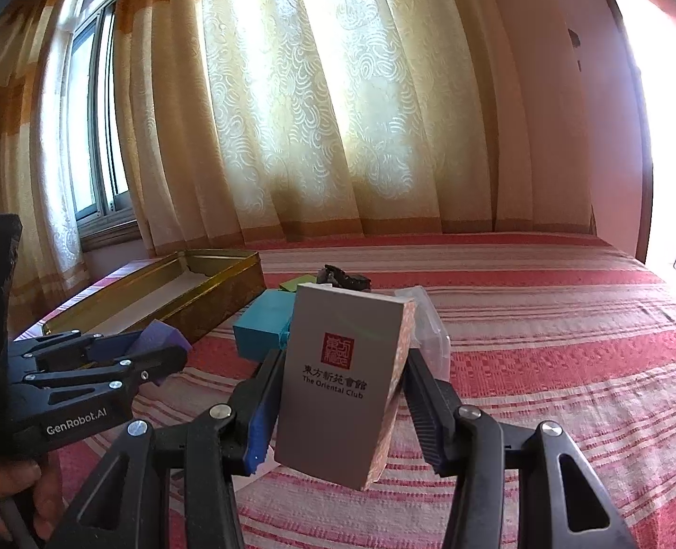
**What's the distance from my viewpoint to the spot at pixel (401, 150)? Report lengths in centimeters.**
~46.8 cm

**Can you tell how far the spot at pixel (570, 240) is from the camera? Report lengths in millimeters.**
~423 mm

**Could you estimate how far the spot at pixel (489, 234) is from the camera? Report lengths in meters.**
~0.495 m

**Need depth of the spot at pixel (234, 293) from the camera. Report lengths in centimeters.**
~32.7 cm

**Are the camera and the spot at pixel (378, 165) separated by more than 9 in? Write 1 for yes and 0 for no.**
1

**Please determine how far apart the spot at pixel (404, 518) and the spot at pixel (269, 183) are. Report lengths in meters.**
~0.574 m

